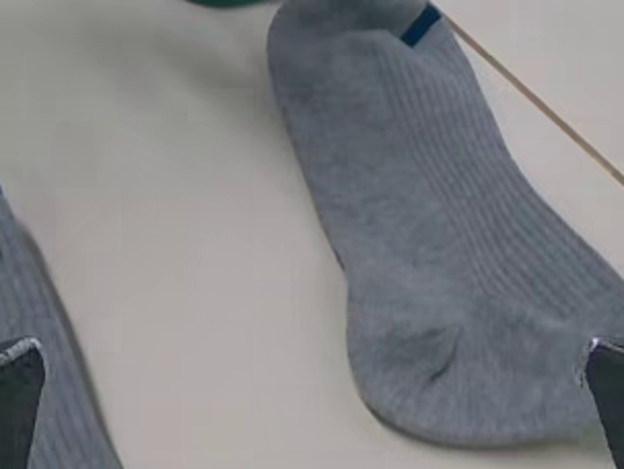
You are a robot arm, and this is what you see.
I want to know how far pixel (120, 278) is from the camera.
(A) 253 mm
(B) 532 mm
Answer: A
what is distance of pixel (482, 371) to the camera
(A) 150 mm
(B) 232 mm
Answer: B
Need depth of pixel (402, 249) from the camera.
(A) 251 mm
(B) 121 mm
Answer: A
At what distance from the camera does pixel (309, 110) appear?
(A) 851 mm
(B) 508 mm
(C) 303 mm
(D) 1426 mm
Answer: C
Let me know the depth of pixel (375, 202).
(A) 118 mm
(B) 270 mm
(C) 178 mm
(D) 409 mm
Answer: B
how far away is pixel (180, 56) from the camera in this shot
(A) 666 mm
(B) 325 mm
(C) 159 mm
(D) 1364 mm
Answer: B
depth of pixel (431, 163)
(A) 592 mm
(B) 282 mm
Answer: B
Can you measure pixel (402, 249) to pixel (120, 278)?
(A) 89 mm
(B) 13 mm
(C) 47 mm
(D) 25 mm
Answer: A
